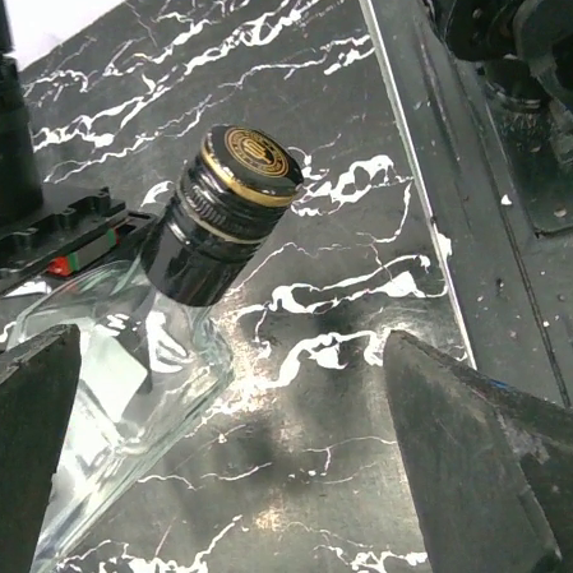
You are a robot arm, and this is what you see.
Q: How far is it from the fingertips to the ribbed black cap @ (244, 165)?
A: 0.046 m
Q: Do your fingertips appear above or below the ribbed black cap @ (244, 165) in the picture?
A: below
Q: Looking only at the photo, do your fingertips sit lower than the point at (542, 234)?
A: yes
